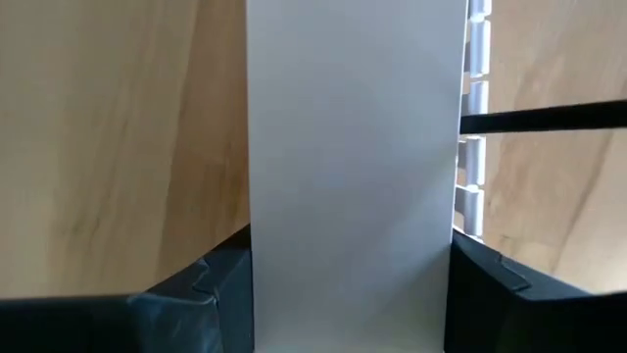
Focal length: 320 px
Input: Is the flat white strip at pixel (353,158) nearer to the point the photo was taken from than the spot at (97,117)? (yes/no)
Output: yes
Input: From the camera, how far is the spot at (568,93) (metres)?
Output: 0.133 m
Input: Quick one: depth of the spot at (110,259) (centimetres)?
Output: 13.1 cm
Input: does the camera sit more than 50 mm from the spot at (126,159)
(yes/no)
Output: yes
